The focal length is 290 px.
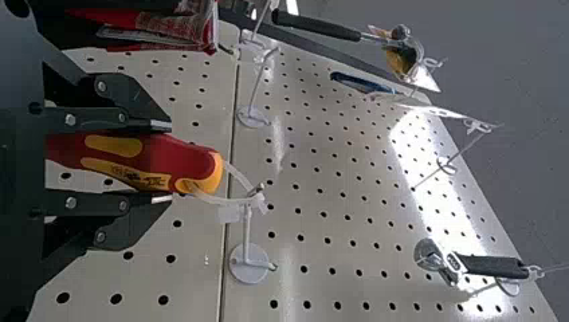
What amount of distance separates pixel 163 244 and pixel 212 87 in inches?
8.16

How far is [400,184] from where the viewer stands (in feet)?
1.28

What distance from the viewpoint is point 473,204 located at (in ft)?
1.40

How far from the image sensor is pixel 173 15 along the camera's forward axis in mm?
224

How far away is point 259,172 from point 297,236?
0.08 m

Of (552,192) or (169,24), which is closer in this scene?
(169,24)

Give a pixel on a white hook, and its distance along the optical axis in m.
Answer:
(247, 235), 0.206 m

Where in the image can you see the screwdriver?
(144, 161)

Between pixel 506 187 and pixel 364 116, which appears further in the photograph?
pixel 506 187

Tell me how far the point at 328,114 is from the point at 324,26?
12.6 centimetres

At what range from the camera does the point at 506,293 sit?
1.115 feet

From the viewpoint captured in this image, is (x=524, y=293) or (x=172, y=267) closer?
(x=172, y=267)

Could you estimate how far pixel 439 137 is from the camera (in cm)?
52.3

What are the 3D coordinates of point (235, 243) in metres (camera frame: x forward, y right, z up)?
(0.247, -0.045, -0.071)

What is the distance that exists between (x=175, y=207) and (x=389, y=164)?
11.43 inches

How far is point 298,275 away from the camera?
0.828ft

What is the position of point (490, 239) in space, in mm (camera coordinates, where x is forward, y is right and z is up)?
(393, 274, -109)

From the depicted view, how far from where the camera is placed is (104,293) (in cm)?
19.1

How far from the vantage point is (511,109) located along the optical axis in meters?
0.90
